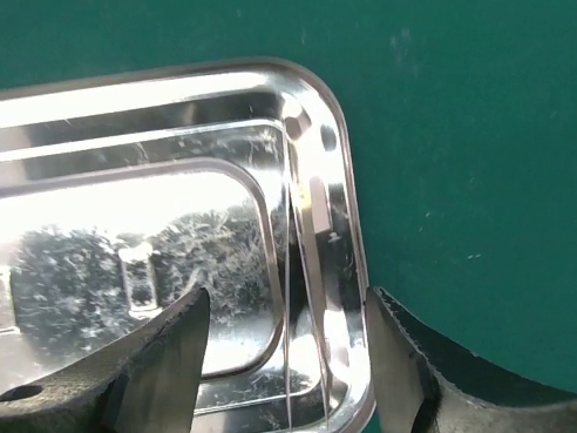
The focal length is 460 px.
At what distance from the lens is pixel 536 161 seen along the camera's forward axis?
0.191 metres

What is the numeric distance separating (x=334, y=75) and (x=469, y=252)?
9.5cm

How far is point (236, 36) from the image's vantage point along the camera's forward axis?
0.190 m

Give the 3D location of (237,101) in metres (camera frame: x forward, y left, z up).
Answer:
(0.189, 0.021, 0.047)

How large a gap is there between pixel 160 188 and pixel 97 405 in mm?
132

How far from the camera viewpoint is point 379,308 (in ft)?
0.406

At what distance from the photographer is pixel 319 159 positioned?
190mm

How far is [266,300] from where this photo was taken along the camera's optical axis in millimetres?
194

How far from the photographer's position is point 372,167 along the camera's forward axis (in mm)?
192

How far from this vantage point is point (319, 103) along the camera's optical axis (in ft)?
0.614

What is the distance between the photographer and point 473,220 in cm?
19.2

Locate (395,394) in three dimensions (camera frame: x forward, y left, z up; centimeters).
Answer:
(10.2, -2.4, -4.1)

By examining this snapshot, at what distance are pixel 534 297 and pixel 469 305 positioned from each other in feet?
0.095

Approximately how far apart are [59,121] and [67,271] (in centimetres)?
6.2

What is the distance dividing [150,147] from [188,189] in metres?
0.023

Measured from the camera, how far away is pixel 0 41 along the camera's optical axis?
0.192m

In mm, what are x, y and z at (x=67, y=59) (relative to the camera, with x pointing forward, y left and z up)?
(191, 90, 64)

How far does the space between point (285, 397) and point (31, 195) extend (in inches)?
5.37
